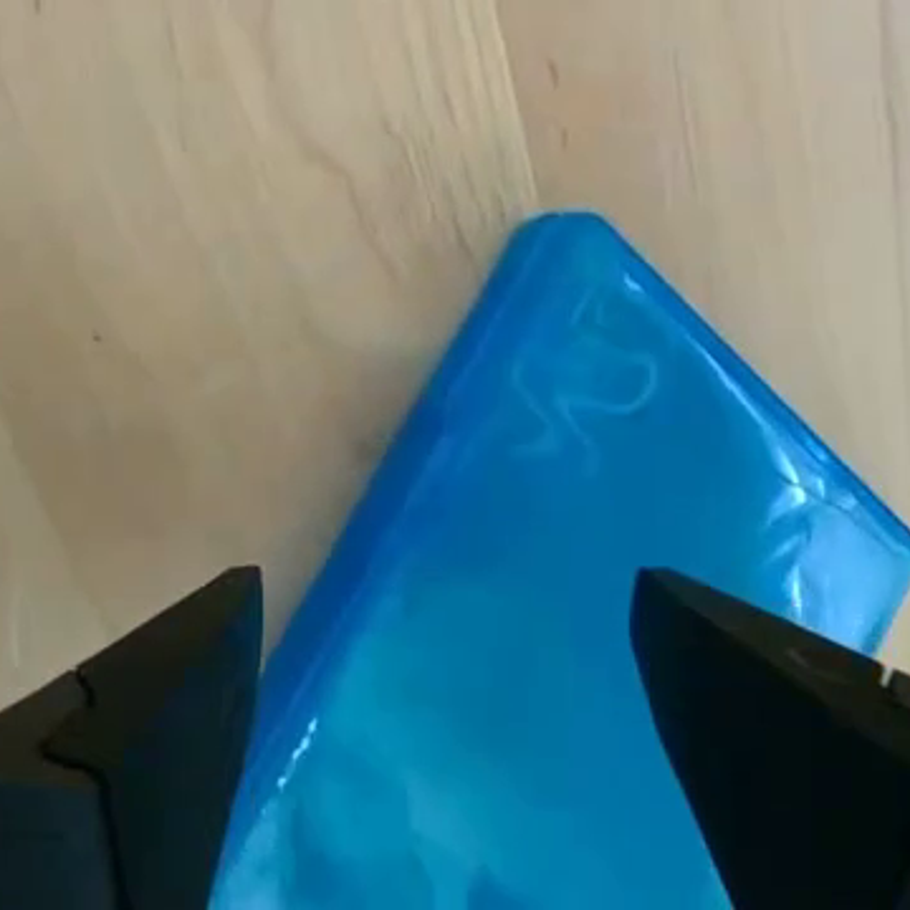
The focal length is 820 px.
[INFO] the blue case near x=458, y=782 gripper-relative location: right 0.6 centimetres; down 5.2 centimetres; forward 2.4 centimetres
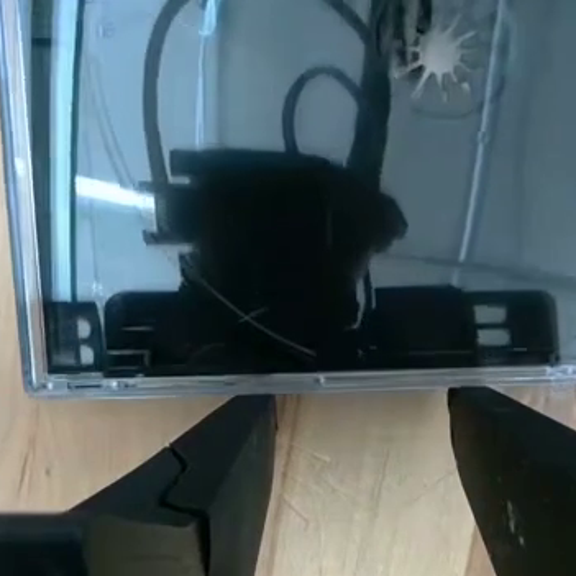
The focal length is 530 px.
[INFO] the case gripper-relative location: left 0.2 centimetres; up 4.2 centimetres; back 0.6 centimetres
